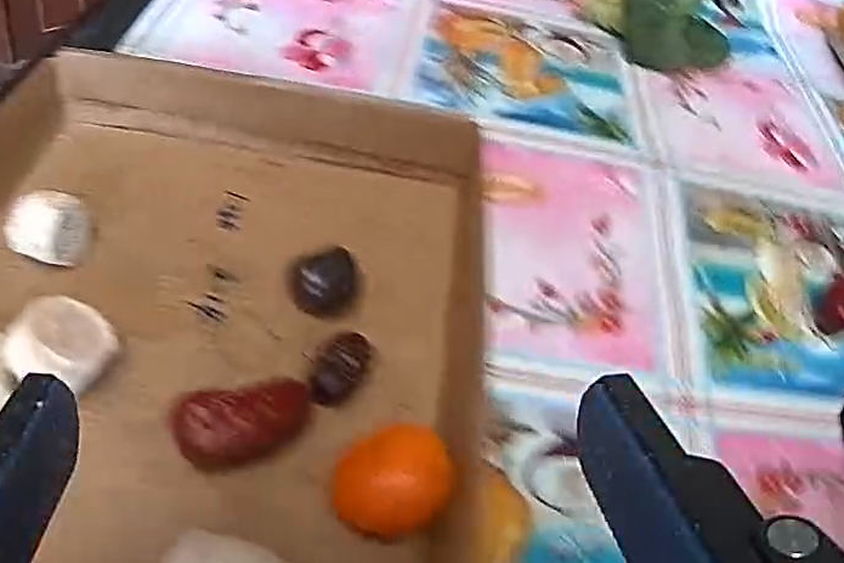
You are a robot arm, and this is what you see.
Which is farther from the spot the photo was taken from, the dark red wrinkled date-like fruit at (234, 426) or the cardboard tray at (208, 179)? The cardboard tray lies farther out.
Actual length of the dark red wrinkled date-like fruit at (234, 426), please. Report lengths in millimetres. My estimate is 42 mm.
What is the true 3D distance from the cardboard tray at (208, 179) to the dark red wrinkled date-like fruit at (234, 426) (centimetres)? The distance is about 14.1 cm.
